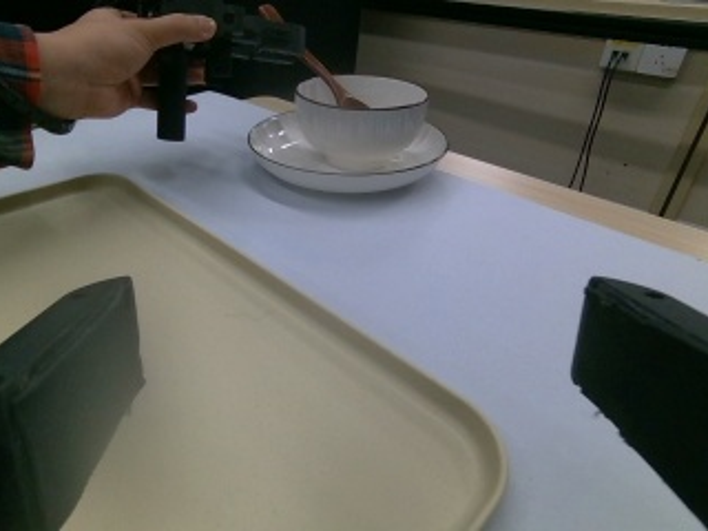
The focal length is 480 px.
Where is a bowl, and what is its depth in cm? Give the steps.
Location: (361, 138)
Endpoints: (299, 122), (423, 122)
Apparent size = 423 − 299 = 124 px
True size ≈ 10.2 cm
Depth = focal length × true size / apparent size = 480 × 10.2 / 124 = 39.5 cm
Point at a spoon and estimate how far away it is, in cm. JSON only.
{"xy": [339, 91], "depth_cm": 44.7}
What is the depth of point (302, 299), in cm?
26.9
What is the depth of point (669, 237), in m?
0.393
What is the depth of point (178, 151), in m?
0.487
